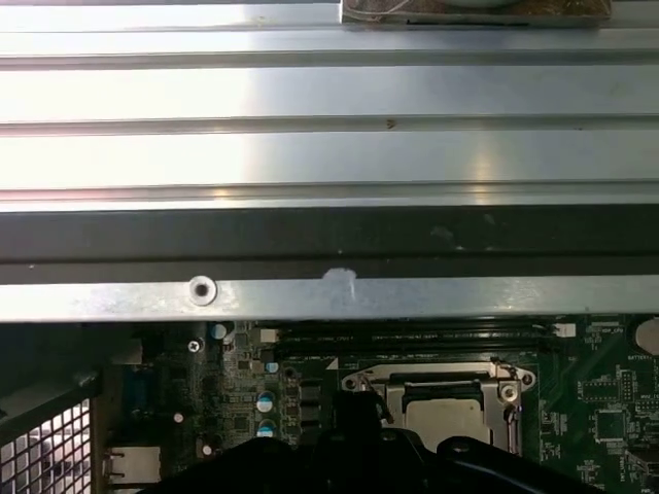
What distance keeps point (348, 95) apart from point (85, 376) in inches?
7.80

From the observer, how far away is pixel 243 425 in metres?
0.21

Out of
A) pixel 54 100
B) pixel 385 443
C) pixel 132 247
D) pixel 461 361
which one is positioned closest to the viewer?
pixel 132 247

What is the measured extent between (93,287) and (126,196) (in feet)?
0.65

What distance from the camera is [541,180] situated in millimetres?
248

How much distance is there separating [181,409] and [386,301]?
0.18m

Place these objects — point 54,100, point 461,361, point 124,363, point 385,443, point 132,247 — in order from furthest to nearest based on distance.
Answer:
point 54,100, point 461,361, point 124,363, point 385,443, point 132,247

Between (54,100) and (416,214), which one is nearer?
(416,214)

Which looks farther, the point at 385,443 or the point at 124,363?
the point at 124,363

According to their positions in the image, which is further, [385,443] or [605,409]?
[605,409]

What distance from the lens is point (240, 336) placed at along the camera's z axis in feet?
0.70

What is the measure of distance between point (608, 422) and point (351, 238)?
0.753 feet

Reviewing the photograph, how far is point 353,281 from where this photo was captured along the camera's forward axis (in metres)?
0.07

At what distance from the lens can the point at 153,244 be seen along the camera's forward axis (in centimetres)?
6.6

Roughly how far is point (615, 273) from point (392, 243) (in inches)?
1.51

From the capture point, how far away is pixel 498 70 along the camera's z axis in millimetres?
247

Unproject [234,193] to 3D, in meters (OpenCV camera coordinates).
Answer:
(-0.056, -0.035, 0.245)

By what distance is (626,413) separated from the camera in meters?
0.22

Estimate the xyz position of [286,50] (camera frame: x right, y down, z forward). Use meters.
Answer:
(-0.024, -0.121, 0.244)

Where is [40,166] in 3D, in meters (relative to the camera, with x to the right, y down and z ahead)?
(-0.172, -0.051, 0.242)

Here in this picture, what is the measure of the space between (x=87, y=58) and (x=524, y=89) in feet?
0.87

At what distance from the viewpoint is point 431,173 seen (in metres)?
0.25

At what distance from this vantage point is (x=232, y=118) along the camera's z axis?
24.4 centimetres
